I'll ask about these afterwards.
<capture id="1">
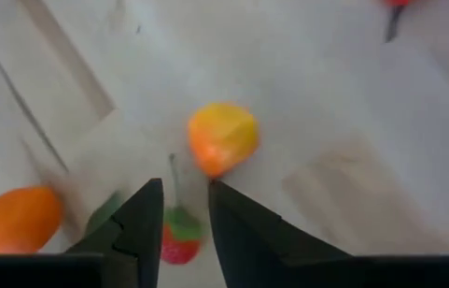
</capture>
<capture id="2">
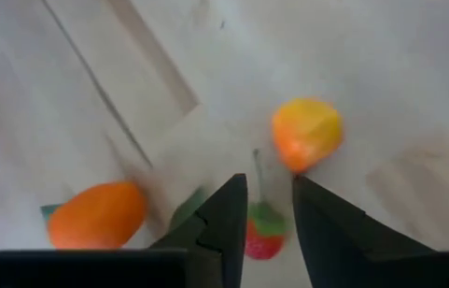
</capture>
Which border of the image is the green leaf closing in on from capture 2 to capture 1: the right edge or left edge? left edge
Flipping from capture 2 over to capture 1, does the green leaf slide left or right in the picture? left
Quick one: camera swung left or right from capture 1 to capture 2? left
